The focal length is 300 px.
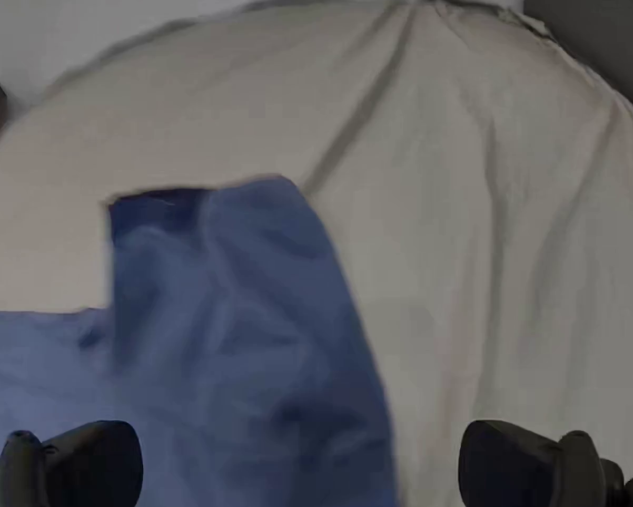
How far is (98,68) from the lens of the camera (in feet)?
2.24

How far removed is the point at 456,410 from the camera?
0.12m

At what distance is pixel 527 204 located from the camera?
193 mm

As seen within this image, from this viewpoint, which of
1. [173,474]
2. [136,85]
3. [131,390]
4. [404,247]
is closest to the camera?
[173,474]

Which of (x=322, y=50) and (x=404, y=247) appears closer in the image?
(x=404, y=247)

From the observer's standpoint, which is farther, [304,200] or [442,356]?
[304,200]

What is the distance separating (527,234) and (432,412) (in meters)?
0.14

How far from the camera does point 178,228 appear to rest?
19.4 cm

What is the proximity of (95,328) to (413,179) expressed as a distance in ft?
0.81

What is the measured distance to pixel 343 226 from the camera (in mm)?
191

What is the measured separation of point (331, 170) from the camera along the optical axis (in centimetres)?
22.3

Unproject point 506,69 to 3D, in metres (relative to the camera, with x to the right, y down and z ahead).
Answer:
(0.284, -0.281, 0.339)

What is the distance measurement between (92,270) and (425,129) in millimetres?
307

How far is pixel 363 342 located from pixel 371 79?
0.30 metres

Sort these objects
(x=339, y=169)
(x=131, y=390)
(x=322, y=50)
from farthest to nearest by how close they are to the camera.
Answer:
(x=322, y=50)
(x=339, y=169)
(x=131, y=390)

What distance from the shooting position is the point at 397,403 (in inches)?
5.08

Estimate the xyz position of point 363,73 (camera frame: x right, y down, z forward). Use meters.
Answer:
(0.059, -0.221, 0.325)

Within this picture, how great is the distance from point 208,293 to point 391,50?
0.42 m

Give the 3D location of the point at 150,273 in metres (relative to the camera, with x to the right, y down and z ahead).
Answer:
(-0.110, 0.011, 0.179)

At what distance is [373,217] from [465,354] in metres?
0.10

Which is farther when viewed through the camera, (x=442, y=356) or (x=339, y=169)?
(x=339, y=169)

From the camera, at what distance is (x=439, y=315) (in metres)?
0.15

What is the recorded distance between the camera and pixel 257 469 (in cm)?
10.9
